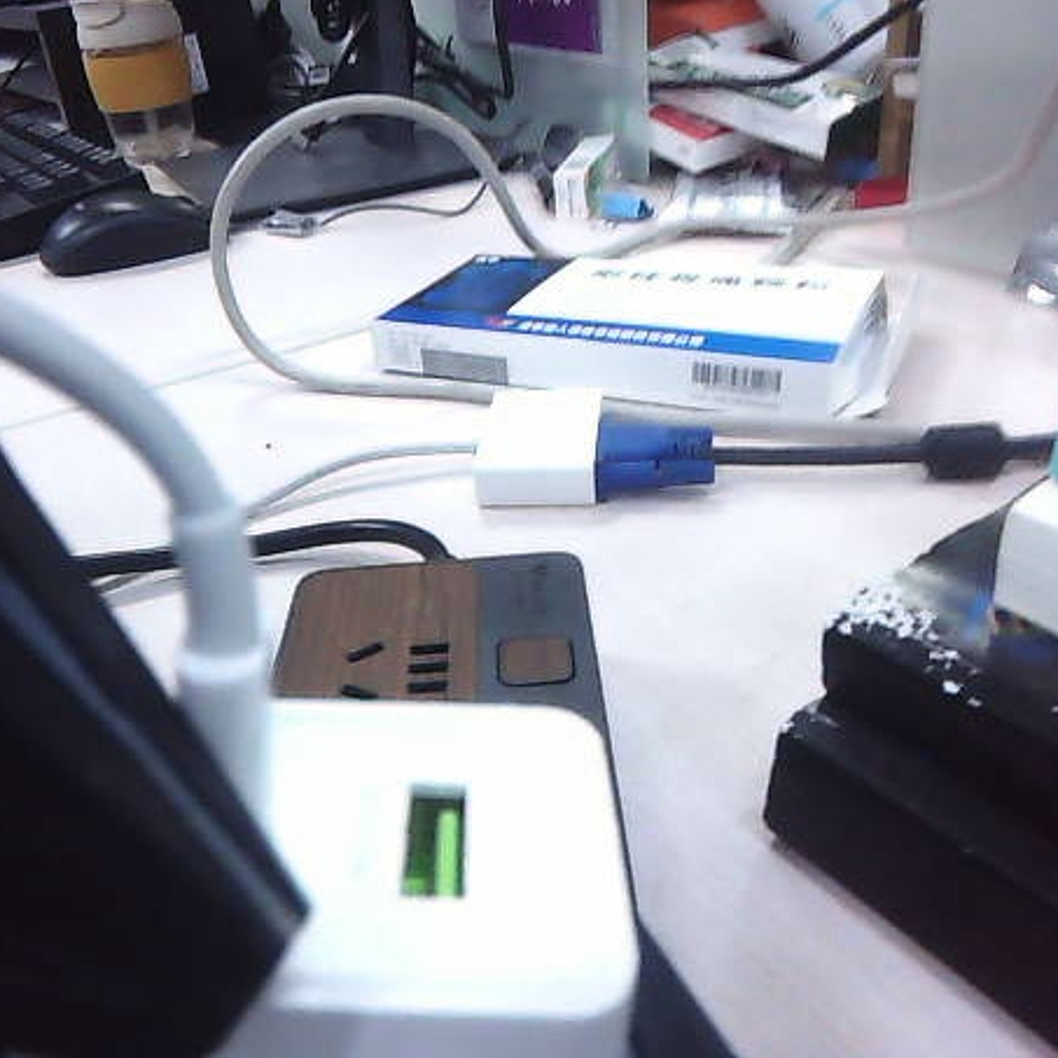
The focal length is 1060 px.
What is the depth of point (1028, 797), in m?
0.176
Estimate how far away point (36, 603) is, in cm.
6.6
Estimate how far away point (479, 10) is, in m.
0.780
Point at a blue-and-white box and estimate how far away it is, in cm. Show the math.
Pixel: (697, 335)
Endpoints: (395, 307), (886, 346)
Apparent size = sqrt((886 - 395)^2 + (346 - 307)^2) = 493 px
True size ≈ 19.8 cm
Distance = focal length * true size / apparent size = 1060 * 19.8 / 493 = 42.6 cm
